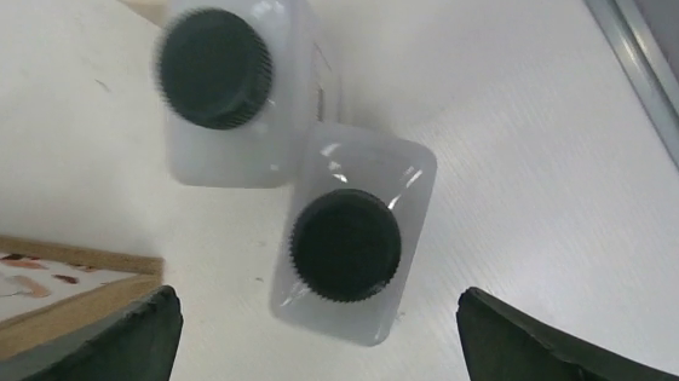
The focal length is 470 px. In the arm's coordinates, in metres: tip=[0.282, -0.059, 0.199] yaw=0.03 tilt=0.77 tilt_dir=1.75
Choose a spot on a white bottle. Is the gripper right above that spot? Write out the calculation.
White bottle: at (247, 80)
Spot straight below the gripper: (358, 234)
Error right in the picture: about -0.020 m
Error up in the picture: about 0.066 m
Picture right, in the arm's axes = (cos(yaw), sin(yaw)) = (cos(0.03), sin(0.03)) = (1.000, 0.030)
Picture up, in the arm's axes = (-sin(yaw), cos(yaw)) = (-0.030, 1.000)
Move = error right * picture right + error up * picture up = -0.020 * (1.000, 0.030) + 0.066 * (-0.030, 1.000) = (-0.022, 0.065) m
New position = tip + move = (0.282, -0.059) + (-0.022, 0.065) = (0.260, 0.006) m
Distance to move = sqrt((-0.022)^2 + 0.065^2) = 0.069 m
Lined up (within 0.02 m)? 0.069 >= 0.02, so no
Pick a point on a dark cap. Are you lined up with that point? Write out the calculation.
Dark cap: at (216, 68)
Spot straight below the gripper: (358, 234)
Error right in the picture: about -0.030 m
Error up in the picture: about 0.070 m
Picture right, in the arm's axes = (cos(yaw), sin(yaw)) = (cos(0.03), sin(0.03)) = (1.000, 0.030)
Picture up, in the arm's axes = (-sin(yaw), cos(yaw)) = (-0.030, 1.000)
Move = error right * picture right + error up * picture up = -0.030 * (1.000, 0.030) + 0.070 * (-0.030, 1.000) = (-0.032, 0.069) m
New position = tip + move = (0.282, -0.059) + (-0.032, 0.069) = (0.250, 0.010) m
Distance to move = sqrt((-0.032)^2 + 0.069^2) = 0.076 m
Lined up (within 0.02 m)? 0.076 >= 0.02, so no
